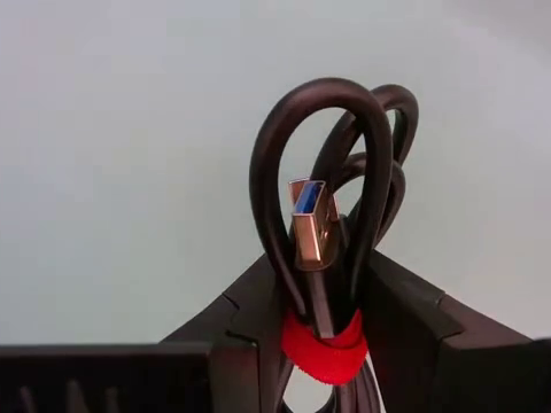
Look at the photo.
1. Let me check the distance from the spot at (448, 37) to the red strap at (325, 355).
149mm.
2. Is the red strap at (325, 355) nearer the camera than the spot at (150, 55), or is it the reverse?
The red strap at (325, 355).
3. In terms of distance from the camera, by what margin does the spot at (445, 46) exceed the spot at (354, 119)?
79mm.
4. Of the spot at (448, 37) and the spot at (301, 195), which one is farther from the camera?
The spot at (448, 37).
5. What depth would a depth sensor at the camera report for the spot at (271, 135)?
75mm.
6. does the camera sit more than 200mm from the spot at (400, 186)
Answer yes or no.
No.
